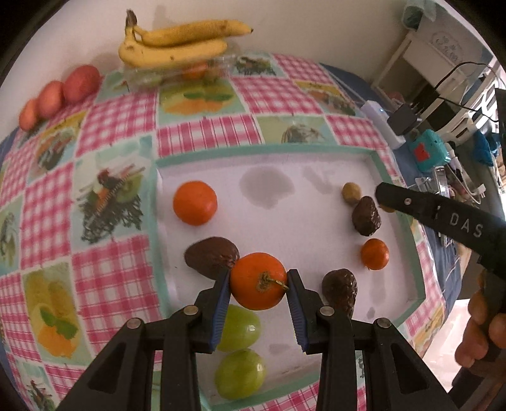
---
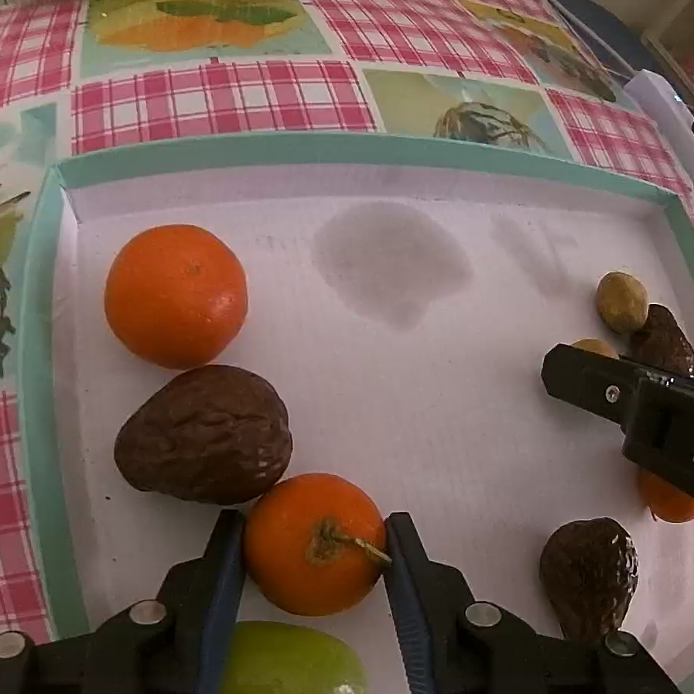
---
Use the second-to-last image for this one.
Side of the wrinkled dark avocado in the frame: right.
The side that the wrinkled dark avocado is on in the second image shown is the left.
